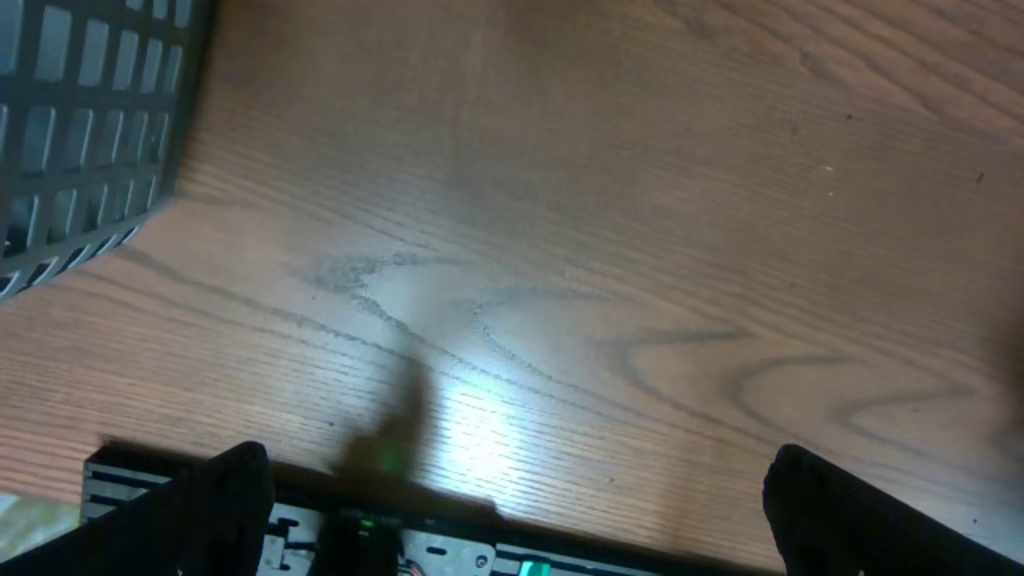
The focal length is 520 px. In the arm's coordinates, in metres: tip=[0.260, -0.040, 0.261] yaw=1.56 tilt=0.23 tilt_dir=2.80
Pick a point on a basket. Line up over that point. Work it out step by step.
Basket: at (88, 144)
Spot straight below the gripper: (484, 244)
Offset right in the picture ≈ -0.178 m
Offset up in the picture ≈ 0.063 m
Picture right, in the arm's axes = (cos(yaw), sin(yaw)) = (cos(1.56), sin(1.56)) = (0.011, 1.000)
Picture up, in the arm's axes = (-sin(yaw), cos(yaw)) = (-1.000, 0.011)
Move = offset right × picture right + offset up × picture up = -0.178 × (0.011, 1.000) + 0.063 × (-1.000, 0.011) = (-0.065, -0.177) m
New position = tip + move = (0.260, -0.040) + (-0.065, -0.177) = (0.195, -0.217) m
Length of the move = √((-0.065)² + (-0.177)²) = 0.189 m
Lined up before moving (within 0.02 m)? 0.189 ≥ 0.02, so no
